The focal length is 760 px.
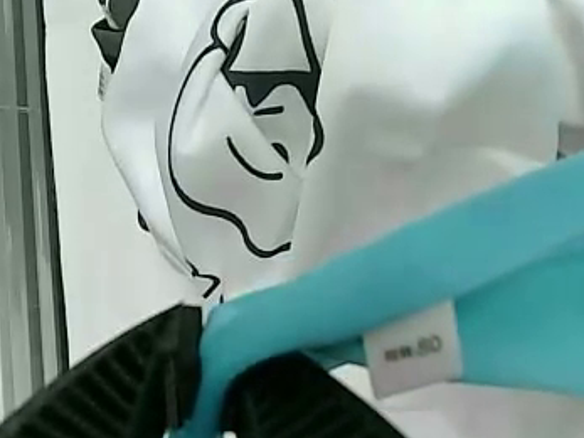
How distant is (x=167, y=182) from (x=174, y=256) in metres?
0.05

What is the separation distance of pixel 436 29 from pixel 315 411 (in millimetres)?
133

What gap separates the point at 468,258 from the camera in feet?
0.37

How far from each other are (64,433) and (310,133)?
0.15 metres

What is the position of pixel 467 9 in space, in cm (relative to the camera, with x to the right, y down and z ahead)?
(4.6, -5.5, 20.6)

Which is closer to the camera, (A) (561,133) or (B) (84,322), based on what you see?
(A) (561,133)

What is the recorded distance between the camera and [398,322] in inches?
4.66

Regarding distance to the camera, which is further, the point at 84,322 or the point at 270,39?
the point at 84,322

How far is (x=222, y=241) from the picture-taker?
250mm

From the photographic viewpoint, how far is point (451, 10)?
0.21 meters

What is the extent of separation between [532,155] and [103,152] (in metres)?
0.27

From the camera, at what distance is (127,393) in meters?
0.11

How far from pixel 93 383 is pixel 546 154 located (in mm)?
167

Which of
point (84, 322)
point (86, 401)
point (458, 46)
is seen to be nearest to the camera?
point (86, 401)

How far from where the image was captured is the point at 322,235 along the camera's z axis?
235 mm

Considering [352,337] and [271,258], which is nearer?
[352,337]

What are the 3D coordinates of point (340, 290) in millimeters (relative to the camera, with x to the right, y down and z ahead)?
(7, 11, 117)

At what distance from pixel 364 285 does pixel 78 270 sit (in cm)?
36.9

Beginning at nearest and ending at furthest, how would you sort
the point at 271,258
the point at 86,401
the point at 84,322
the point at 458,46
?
1. the point at 86,401
2. the point at 458,46
3. the point at 271,258
4. the point at 84,322

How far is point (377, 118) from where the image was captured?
215 mm

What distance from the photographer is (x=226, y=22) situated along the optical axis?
0.733ft

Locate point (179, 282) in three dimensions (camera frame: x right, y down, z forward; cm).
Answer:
(-5.9, 3.3, 39.5)

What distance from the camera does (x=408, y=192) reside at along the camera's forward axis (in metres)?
0.23
